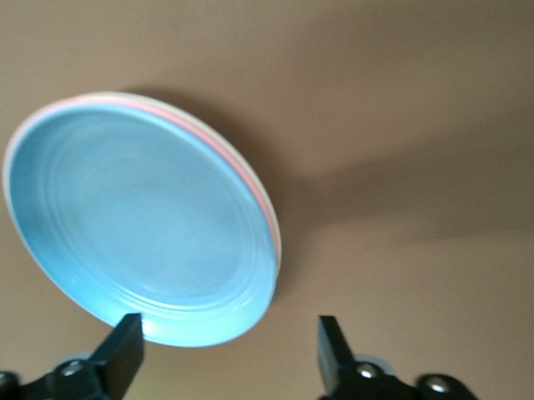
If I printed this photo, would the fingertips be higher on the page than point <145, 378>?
Yes.

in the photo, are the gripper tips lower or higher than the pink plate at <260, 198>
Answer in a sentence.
In the photo, the gripper tips appear lower than the pink plate at <260, 198>.

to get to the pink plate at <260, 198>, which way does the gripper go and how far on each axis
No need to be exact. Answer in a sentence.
Move 13 mm right, 56 mm up and 48 mm forward.

